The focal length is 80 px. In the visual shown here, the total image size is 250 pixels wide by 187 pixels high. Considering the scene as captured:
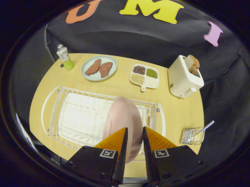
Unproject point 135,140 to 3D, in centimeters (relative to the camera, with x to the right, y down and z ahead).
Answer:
(1.4, 8.7, 11.3)

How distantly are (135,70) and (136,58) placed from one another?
7.95 inches

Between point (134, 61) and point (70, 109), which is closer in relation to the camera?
point (70, 109)

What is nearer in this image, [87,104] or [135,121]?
[135,121]

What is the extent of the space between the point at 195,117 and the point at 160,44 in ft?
1.972

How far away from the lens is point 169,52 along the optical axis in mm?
466

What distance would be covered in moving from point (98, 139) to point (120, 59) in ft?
1.782

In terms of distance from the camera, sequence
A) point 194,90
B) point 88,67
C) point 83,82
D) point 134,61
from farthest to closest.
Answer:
point 134,61, point 88,67, point 83,82, point 194,90

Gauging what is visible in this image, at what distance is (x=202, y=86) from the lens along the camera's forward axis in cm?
27.0

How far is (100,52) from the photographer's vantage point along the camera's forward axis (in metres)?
0.567

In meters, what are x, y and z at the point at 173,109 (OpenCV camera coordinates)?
(0.256, 0.099, 0.391)

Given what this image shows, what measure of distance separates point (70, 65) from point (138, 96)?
462mm

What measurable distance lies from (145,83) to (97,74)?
0.263 m

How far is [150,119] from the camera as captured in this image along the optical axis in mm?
340

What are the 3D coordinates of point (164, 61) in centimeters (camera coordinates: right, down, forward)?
(30.1, -29.2, 55.9)

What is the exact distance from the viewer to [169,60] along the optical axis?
535mm

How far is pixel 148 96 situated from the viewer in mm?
407

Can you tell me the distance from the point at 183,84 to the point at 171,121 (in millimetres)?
221

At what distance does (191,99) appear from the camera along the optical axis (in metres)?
0.440

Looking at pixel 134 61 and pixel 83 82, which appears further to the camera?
pixel 134 61

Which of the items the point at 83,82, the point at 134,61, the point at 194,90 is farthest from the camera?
the point at 134,61

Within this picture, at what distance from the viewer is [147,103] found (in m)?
0.312

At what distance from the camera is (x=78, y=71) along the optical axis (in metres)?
0.442
